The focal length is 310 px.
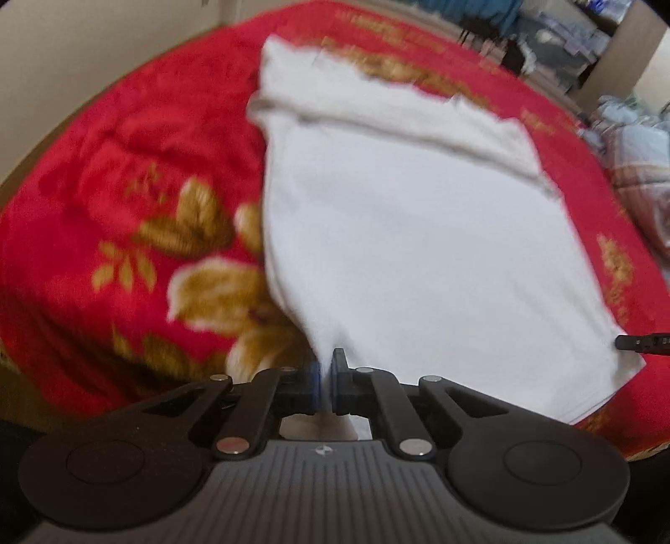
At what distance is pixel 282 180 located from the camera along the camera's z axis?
0.245 metres

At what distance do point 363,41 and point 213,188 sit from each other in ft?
2.373

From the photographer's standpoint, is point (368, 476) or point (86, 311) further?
point (86, 311)

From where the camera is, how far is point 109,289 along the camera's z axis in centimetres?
17.3

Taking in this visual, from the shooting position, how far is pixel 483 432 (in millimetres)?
61

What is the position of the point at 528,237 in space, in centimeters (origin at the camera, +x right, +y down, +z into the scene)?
(23.8, -5.0, 31.2)

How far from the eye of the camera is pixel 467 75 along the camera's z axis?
751 millimetres

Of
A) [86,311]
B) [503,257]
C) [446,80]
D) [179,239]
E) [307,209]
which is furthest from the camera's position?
[446,80]

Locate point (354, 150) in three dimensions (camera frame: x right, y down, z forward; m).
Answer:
(0.027, -0.131, 0.295)

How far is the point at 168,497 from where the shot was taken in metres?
0.041

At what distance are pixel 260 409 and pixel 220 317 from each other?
4.88 inches

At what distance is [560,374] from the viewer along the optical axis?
0.220 metres

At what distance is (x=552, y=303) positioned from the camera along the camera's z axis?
0.889ft

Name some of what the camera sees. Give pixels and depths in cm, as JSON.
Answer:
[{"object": "white shirt", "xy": [418, 260], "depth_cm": 23.8}]

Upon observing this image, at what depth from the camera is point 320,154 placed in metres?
0.278

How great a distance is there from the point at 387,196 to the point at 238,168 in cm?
13.3

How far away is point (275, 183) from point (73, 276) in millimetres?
175

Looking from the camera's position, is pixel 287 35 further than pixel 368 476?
Yes
